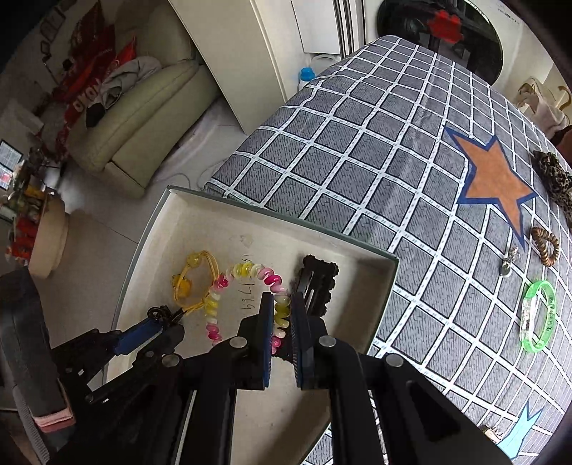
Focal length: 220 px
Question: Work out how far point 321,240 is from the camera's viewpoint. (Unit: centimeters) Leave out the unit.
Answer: 16.0

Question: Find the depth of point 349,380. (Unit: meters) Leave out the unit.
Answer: 0.055

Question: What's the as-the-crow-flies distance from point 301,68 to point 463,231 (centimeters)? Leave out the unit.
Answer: 91.8

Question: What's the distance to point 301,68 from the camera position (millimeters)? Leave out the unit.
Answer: 704

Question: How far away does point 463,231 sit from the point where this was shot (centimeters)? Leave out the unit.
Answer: 14.8

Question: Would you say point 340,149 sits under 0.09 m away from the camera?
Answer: No

